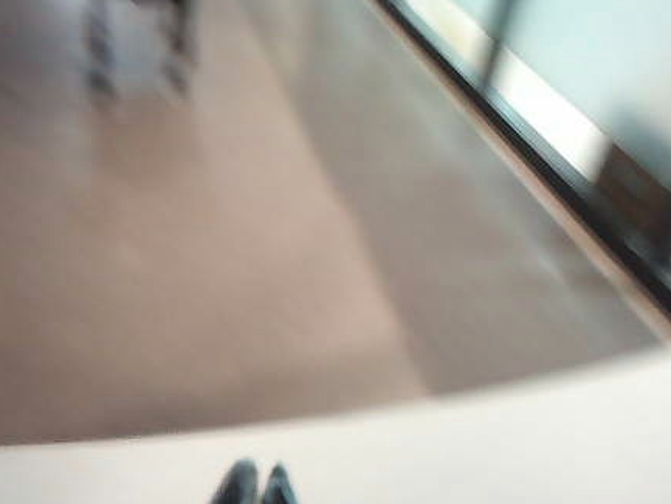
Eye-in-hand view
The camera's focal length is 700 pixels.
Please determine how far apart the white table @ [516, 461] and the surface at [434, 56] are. About 2.7 metres, straight-line.
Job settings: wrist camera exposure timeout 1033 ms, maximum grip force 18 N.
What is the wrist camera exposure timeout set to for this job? 1033 ms
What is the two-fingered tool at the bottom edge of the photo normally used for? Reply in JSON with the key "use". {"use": "gripping and picking up objects"}
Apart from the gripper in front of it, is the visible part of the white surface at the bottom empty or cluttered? Empty
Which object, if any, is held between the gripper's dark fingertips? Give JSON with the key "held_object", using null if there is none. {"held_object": null}
